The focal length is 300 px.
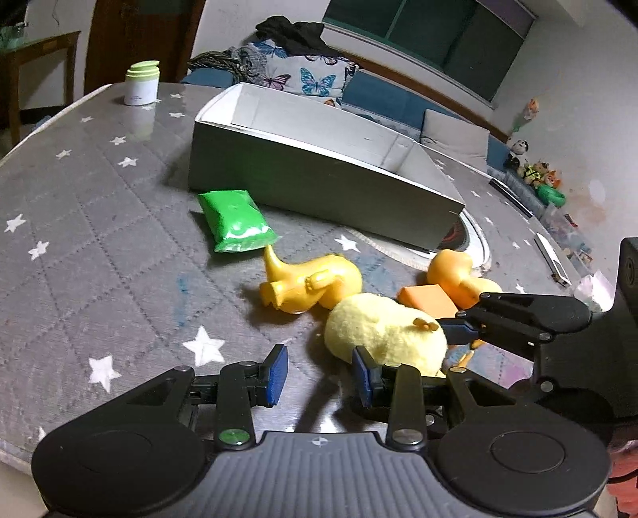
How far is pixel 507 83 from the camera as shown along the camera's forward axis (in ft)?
7.13

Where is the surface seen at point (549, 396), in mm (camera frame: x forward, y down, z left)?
(102, 56, -109)

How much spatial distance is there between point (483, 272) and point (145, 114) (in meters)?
0.55

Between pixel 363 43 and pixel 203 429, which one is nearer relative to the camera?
pixel 203 429

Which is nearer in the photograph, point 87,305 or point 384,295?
point 87,305

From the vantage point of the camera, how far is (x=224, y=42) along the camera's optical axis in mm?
1401

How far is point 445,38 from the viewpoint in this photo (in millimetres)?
1951

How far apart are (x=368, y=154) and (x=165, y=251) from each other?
1.114 feet

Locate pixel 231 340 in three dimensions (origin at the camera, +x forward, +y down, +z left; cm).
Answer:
(17.6, 3.8, 5.6)

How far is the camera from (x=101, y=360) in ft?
0.44

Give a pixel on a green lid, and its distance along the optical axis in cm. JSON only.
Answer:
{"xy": [143, 66], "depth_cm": 32.6}

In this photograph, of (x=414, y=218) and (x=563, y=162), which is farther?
(x=563, y=162)

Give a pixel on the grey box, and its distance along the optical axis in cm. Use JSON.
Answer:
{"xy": [319, 171], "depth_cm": 24.9}

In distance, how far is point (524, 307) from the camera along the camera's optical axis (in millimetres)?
162

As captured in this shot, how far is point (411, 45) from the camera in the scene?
2030 millimetres

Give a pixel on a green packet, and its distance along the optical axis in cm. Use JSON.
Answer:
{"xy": [235, 221], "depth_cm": 21.3}

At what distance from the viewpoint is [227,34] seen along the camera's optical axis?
4.469 ft

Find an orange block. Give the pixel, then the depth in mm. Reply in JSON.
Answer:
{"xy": [427, 298], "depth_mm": 235}

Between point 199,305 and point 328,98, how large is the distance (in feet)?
5.49

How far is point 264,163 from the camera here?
24.0 centimetres

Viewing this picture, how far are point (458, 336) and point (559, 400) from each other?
8.9 cm

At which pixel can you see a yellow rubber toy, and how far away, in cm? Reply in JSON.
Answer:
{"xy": [315, 282], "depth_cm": 18.0}

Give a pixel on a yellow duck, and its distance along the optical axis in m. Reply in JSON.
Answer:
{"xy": [458, 275], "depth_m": 0.249}
